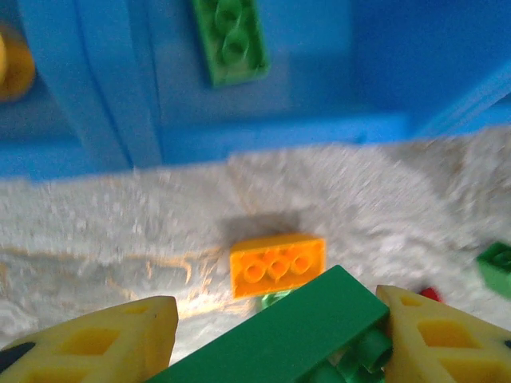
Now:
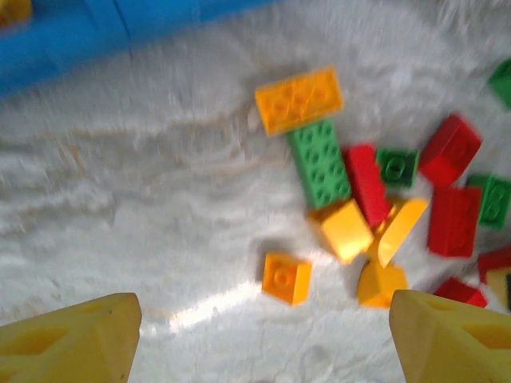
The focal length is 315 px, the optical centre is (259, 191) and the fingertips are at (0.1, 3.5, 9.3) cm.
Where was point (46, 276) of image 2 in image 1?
out of view
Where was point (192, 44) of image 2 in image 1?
[177, 175]
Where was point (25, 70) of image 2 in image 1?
out of view
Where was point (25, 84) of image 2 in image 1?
out of view
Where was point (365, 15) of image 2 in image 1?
[376, 176]
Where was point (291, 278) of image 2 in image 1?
out of view
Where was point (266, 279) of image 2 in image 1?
out of view
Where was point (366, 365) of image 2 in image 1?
out of view
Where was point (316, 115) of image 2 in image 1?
[292, 284]
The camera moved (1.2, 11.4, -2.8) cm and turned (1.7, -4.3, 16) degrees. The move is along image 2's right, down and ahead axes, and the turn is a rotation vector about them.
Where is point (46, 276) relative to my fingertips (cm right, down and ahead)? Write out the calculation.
In image 1: out of view, so can't triangulate
Depth by eye ≈ 21.7 cm
Right of the camera ≈ -14.9 cm
Down from the camera ≈ 5.9 cm
From the fingertips = (right, down, depth) - fingertips = (-14.9, 5.9, 21.7) - (0.1, 3.5, 9.3) = (-15.0, 2.4, 12.4) cm
Would the fingertips close on that exact spot? no
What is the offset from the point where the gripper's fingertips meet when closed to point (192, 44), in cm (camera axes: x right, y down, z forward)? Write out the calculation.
In image 1: (177, 175)
Lens distortion: small
With the camera's turn undone = (177, 175) rotated by (-1.7, 4.3, -16) degrees = (202, 204)
Parallax in y = 204 - 44 = 160 px
Pixels from centre = 204 - 191 = 13 px
Depth = (focal length * move down - pixels from centre * move ahead) / parallax = (315 * 11.4 - 13 * (-2.8)) / 160 = (3591 - (-36.4)) / 160 = 3627.4 / 160 = 22.7 cm
Right of the camera ≈ -4.9 cm
Down from the camera ≈ -10.8 cm
From the fingertips = (right, down, depth) - fingertips = (-4.9, -10.8, 22.7) - (0.1, 3.5, 9.3) = (-5.0, -14.3, 13.4) cm
Would the fingertips close on that exact spot? no
